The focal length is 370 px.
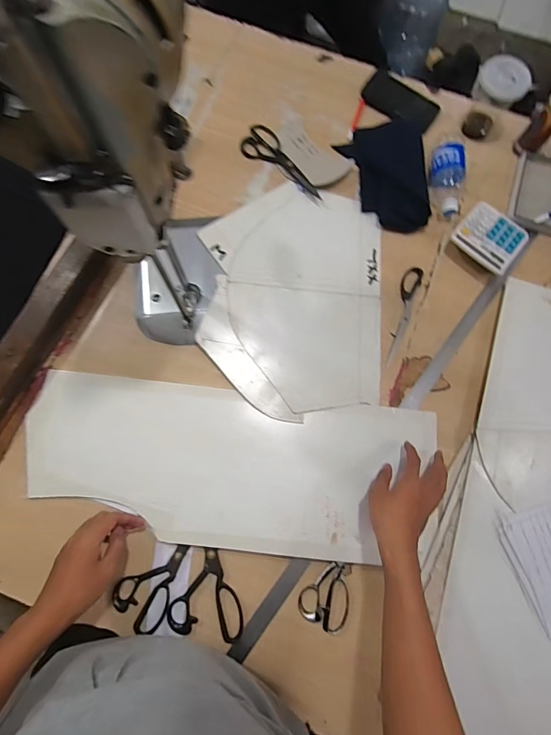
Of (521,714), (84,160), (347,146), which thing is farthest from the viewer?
(347,146)

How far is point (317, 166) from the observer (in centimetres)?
77.3

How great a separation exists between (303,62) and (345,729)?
1293mm

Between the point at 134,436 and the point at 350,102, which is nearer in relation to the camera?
the point at 134,436

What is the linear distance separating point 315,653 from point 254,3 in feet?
6.595

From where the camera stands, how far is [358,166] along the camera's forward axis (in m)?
0.784

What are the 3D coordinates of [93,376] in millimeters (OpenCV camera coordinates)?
(-323, 17, 662)

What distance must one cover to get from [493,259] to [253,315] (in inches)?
19.04

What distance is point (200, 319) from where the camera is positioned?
684 millimetres

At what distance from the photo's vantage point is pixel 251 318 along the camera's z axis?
0.687 m

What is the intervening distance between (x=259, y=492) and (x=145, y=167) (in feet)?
1.581

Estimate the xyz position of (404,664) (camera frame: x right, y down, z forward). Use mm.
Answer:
(144, 333, 419)

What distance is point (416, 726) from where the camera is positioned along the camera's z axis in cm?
38.3

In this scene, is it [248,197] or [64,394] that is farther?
[248,197]

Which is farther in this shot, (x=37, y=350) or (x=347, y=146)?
(x=347, y=146)

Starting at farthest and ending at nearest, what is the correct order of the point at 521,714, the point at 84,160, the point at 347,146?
the point at 347,146, the point at 521,714, the point at 84,160

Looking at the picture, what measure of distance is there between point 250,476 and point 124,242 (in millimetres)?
405

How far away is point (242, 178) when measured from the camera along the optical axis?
781 millimetres

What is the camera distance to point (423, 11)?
5.752ft

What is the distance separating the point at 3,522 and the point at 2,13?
668 millimetres

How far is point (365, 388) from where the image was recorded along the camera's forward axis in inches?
26.60

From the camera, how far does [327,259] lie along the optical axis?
28.93 inches

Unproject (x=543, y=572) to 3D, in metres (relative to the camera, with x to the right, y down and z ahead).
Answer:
(0.422, 0.324, 0.589)
